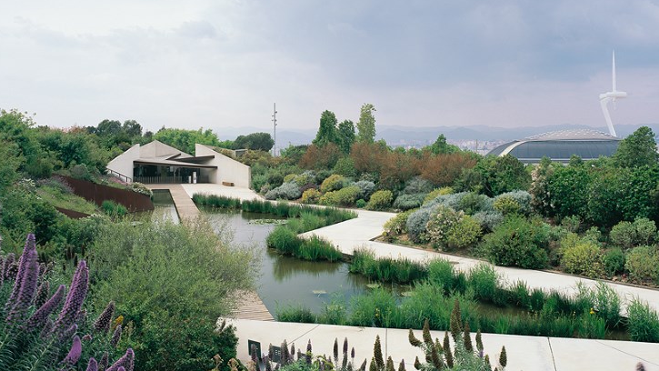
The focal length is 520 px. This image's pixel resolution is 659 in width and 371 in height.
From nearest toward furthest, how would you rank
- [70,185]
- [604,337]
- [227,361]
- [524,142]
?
[227,361] → [604,337] → [70,185] → [524,142]

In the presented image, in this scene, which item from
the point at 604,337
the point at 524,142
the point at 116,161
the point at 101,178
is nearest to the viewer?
the point at 604,337

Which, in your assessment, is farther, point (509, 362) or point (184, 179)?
point (184, 179)

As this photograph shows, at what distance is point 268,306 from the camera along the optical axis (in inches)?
361

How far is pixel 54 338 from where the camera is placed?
103 inches

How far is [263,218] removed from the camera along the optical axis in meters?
21.4

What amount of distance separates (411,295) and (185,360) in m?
4.69

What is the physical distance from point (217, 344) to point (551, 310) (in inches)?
196

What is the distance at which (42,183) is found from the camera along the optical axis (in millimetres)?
22337

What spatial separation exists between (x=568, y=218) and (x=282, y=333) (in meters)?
9.56

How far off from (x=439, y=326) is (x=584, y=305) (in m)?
2.42

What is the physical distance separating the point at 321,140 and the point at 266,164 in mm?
5979

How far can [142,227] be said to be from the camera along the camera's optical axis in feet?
26.9

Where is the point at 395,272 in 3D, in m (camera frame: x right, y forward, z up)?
(1.38, 11.00, -1.83)

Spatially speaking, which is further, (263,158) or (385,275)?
(263,158)

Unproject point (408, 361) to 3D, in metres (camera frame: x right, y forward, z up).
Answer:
(0.89, 5.90, -1.99)

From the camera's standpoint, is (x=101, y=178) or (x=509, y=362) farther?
(x=101, y=178)

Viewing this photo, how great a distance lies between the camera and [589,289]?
908 cm

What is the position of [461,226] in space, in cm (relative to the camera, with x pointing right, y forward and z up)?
(346, 1392, -110)

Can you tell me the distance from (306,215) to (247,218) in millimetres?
4067

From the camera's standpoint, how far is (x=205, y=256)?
7231 millimetres

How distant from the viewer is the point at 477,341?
379cm

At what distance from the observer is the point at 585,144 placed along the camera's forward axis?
76486 mm
